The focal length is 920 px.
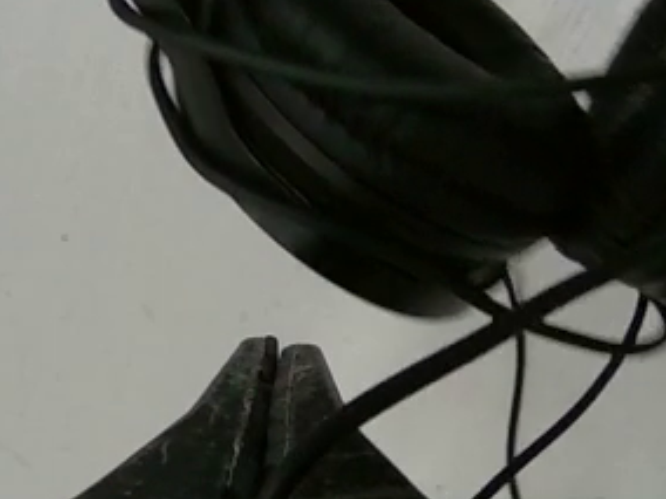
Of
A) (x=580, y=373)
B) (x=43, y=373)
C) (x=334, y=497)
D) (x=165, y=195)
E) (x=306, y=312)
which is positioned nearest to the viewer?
(x=334, y=497)

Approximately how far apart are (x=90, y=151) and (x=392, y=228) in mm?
303

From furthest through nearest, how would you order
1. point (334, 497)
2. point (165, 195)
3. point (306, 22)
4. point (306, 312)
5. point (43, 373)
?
1. point (43, 373)
2. point (165, 195)
3. point (306, 312)
4. point (306, 22)
5. point (334, 497)

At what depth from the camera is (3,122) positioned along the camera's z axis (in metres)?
0.453

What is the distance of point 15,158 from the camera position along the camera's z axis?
449mm

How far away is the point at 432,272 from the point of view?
0.484 ft

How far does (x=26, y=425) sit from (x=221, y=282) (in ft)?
0.489

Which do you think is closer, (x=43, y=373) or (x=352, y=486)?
(x=352, y=486)

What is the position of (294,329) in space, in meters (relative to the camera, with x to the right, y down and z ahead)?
(-0.015, 0.031, 0.359)

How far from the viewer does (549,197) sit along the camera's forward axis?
0.140m

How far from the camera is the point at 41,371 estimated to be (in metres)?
0.445

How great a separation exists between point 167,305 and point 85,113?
9.9 centimetres

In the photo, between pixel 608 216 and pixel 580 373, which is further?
pixel 580 373

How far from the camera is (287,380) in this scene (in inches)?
4.83

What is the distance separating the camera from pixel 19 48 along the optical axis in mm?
444

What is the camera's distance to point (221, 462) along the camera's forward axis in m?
0.093

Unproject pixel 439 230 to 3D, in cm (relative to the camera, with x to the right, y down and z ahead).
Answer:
(1.6, -0.3, 14.3)

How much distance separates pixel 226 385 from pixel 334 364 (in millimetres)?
230

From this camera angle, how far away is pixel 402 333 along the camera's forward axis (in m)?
0.332

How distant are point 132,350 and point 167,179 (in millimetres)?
79

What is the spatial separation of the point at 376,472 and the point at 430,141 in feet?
0.191

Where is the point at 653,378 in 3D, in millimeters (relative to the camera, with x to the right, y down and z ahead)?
(98, 40, 283)

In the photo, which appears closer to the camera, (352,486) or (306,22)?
(352,486)
